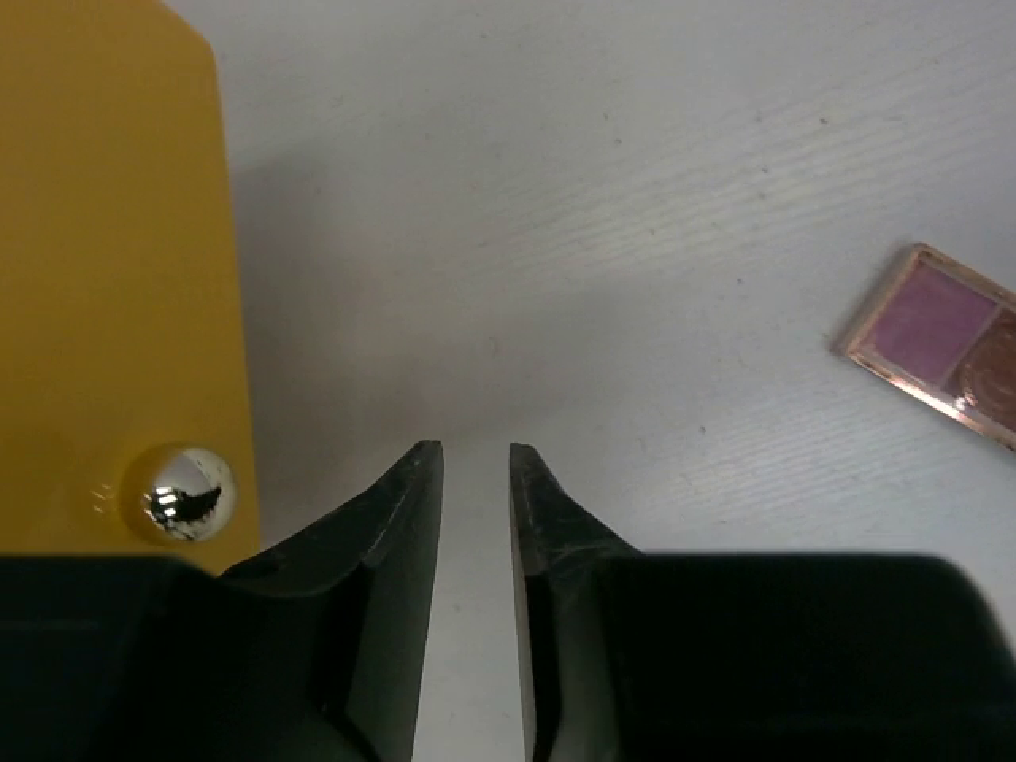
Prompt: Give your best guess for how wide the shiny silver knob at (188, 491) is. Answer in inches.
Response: 0.7 in

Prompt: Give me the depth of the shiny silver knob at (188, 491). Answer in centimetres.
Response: 13.2 cm

